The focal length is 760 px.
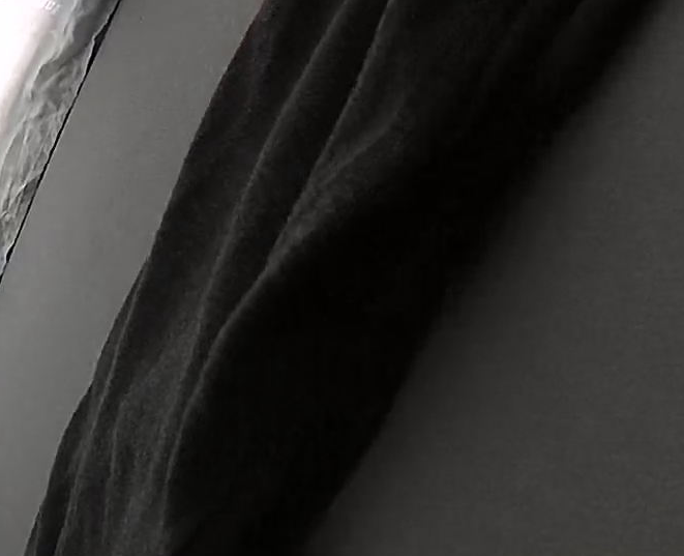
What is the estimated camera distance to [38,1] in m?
0.504

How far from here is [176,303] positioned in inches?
10.36

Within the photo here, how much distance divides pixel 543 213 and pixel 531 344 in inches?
1.11

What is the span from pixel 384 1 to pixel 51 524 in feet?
0.926

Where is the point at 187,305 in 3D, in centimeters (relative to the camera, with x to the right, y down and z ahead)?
(-5.1, 0.9, 25.6)

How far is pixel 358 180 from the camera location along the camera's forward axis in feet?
0.539

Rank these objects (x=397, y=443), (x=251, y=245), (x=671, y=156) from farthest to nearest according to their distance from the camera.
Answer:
(x=251, y=245)
(x=397, y=443)
(x=671, y=156)

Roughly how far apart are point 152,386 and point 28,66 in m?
0.395

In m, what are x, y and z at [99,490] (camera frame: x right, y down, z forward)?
(-0.091, 0.079, 0.273)

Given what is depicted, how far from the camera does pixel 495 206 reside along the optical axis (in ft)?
0.571

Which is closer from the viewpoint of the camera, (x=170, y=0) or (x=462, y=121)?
(x=462, y=121)

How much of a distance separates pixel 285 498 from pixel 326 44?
0.400 feet

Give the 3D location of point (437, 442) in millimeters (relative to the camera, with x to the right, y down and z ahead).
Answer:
(22, 37, 173)

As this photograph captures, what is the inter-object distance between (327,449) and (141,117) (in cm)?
26.9

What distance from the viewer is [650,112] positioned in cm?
14.4

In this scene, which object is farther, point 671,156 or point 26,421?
point 26,421

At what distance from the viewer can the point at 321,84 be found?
20.4 cm

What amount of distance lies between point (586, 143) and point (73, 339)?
34.4 cm

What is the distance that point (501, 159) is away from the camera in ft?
0.558

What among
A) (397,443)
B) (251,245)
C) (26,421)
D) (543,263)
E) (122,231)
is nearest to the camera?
(543,263)

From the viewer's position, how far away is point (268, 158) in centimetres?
21.6

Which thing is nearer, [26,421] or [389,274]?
[389,274]

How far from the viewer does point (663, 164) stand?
0.139m
